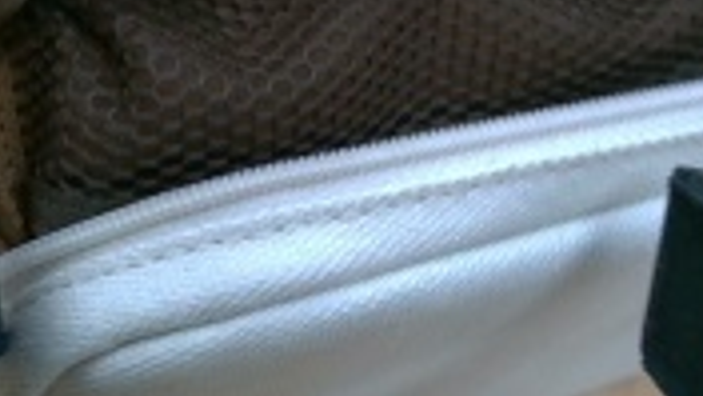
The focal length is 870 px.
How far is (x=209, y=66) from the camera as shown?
12.8cm

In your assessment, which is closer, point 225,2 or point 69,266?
point 69,266

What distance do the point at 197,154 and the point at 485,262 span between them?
0.148 feet

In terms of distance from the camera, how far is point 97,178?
0.124m

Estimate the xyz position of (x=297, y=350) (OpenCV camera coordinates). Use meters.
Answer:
(-0.008, 0.022, 0.122)

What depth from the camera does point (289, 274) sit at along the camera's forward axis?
11.5 centimetres

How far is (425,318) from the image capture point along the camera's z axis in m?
0.129

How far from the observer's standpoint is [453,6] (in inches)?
5.51

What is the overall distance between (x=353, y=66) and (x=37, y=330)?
0.064 meters

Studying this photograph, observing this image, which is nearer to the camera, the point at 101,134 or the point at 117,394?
the point at 117,394

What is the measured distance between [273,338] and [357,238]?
0.70 inches

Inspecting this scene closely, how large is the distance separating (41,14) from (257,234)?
0.041 meters

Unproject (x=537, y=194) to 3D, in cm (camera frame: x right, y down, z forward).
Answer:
(2.6, 0.0, 12.6)

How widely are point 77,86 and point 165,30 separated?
0.016m

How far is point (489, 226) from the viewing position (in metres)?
0.125

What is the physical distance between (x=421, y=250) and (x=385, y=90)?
0.030 meters

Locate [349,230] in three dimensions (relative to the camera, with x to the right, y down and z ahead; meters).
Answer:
(-0.001, 0.004, 0.117)

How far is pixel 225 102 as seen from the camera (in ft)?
0.424

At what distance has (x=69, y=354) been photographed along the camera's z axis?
0.097m

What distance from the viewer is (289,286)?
0.379 feet
